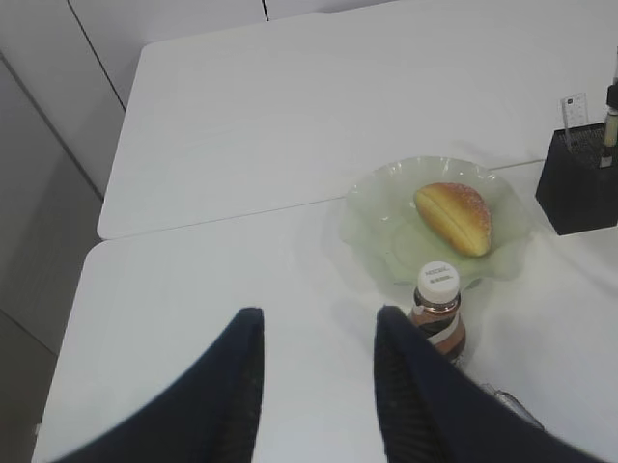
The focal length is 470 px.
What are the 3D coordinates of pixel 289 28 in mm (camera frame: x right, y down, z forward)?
(-45, -412, 1046)

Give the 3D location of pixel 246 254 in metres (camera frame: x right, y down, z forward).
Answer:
(-0.084, 0.051, 0.633)

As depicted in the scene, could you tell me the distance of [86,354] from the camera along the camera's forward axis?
0.566 m

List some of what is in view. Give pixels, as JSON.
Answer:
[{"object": "clear strip", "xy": [575, 120]}]

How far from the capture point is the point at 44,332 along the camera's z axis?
123.2cm

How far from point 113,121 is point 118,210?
0.605 meters

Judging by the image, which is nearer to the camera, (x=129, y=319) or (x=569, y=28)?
(x=129, y=319)

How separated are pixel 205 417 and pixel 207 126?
81.5cm

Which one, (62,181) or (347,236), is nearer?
(347,236)

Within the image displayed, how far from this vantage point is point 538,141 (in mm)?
697

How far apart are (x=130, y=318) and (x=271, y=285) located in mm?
179

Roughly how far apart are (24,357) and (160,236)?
73.2 cm

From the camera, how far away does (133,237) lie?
0.688 m

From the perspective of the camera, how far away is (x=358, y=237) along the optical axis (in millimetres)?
584

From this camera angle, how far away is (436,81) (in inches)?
32.78

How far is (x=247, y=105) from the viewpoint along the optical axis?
873mm

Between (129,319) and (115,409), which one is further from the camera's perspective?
(129,319)

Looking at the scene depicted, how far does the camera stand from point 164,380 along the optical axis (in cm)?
52.7
